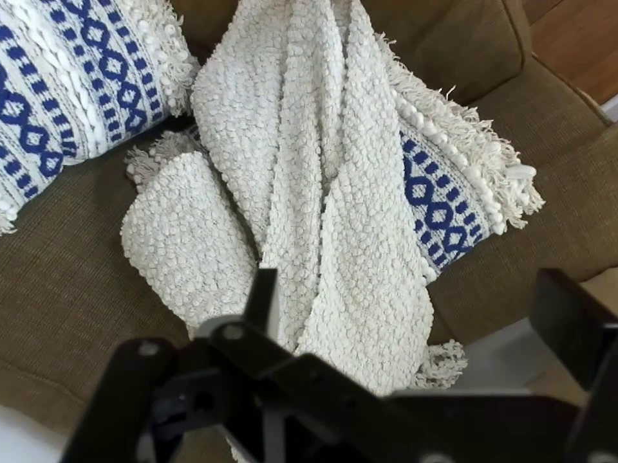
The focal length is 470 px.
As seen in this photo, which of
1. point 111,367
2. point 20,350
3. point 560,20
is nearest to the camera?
point 111,367

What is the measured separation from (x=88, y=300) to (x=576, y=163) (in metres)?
0.696

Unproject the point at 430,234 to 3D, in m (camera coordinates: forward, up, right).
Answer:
(0.621, -0.004, 0.161)

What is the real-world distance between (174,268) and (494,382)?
70.5 cm

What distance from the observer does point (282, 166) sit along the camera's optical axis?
0.636 meters

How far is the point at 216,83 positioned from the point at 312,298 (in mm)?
337

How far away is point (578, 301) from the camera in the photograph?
0.433 ft

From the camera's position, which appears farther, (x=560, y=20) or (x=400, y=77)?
(x=560, y=20)

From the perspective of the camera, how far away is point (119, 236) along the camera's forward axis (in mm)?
689

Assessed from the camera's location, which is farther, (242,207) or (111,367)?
(242,207)

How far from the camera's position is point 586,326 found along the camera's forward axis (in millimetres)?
127

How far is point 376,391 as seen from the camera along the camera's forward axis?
622 mm

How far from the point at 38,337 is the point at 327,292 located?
387 mm

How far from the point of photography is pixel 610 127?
649 mm

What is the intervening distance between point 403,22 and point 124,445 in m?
0.766

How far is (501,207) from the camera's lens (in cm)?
63.4

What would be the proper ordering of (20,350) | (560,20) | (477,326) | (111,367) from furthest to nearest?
(560,20) > (477,326) > (20,350) > (111,367)

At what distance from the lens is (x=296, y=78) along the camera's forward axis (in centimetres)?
65.7

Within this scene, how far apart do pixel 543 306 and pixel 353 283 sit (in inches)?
17.72

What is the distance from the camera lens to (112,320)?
2.187ft

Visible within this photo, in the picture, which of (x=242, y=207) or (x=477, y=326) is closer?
(x=242, y=207)

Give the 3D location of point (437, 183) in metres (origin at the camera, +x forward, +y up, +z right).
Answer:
(0.607, 0.062, 0.165)

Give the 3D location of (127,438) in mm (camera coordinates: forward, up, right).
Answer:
(82, -36, -31)
